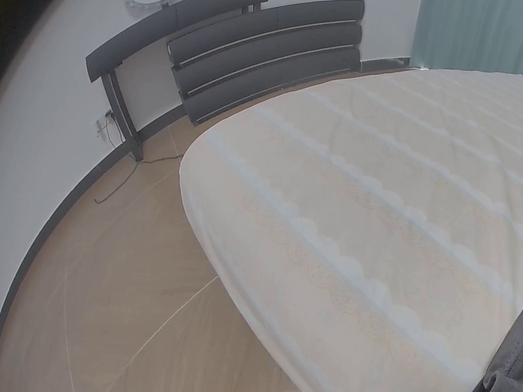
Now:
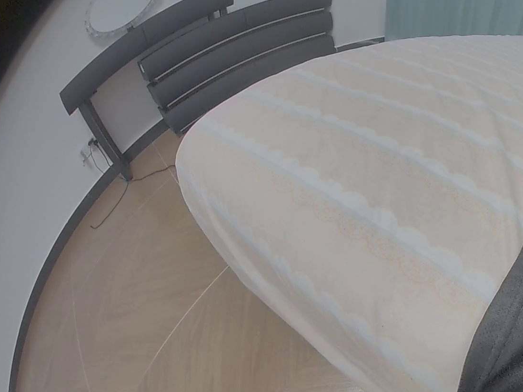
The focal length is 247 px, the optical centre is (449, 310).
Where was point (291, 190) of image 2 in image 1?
[287, 243]
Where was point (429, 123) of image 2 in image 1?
[438, 179]
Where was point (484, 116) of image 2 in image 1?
[494, 175]
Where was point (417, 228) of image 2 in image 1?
[410, 307]
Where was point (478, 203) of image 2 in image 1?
[476, 281]
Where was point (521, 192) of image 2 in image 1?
[521, 269]
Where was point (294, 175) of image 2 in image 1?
[292, 225]
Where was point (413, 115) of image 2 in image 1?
[423, 168]
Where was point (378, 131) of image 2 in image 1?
[384, 183]
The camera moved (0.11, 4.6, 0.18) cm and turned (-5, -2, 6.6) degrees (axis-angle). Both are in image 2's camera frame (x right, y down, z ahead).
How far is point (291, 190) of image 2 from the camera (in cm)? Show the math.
Same point in image 1: (287, 243)
Lens distortion: too large to triangulate
Depth ≈ 17.3 cm
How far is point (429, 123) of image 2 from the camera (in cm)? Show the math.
Same point in image 1: (438, 179)
Lens distortion: too large to triangulate
Depth ≈ 22.7 cm
